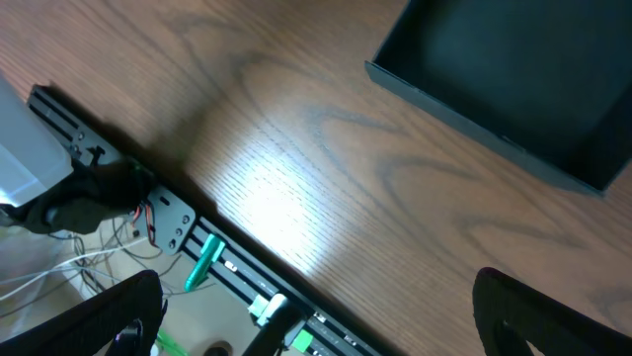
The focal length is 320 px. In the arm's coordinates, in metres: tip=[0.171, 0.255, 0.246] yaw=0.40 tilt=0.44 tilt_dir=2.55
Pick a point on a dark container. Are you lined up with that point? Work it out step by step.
Dark container: at (512, 67)
Where the gripper would land: (375, 194)
Offset right in the picture ≈ 0.127 m
Offset up in the picture ≈ 0.125 m
Picture right, in the arm's axes = (cos(yaw), sin(yaw)) = (cos(0.40), sin(0.40)) = (0.921, 0.389)
Picture up, in the arm's axes = (-sin(yaw), cos(yaw)) = (-0.389, 0.921)
Move = offset right × picture right + offset up × picture up = 0.127 × (0.921, 0.389) + 0.125 × (-0.389, 0.921) = (0.068, 0.165) m
Goal = tip + move = (0.171, 0.255) + (0.068, 0.165) = (0.239, 0.420) m
Distance to move = √(0.068² + 0.165²) = 0.178 m
Lined up (within 0.02 m)? 0.178 ≥ 0.02, so no
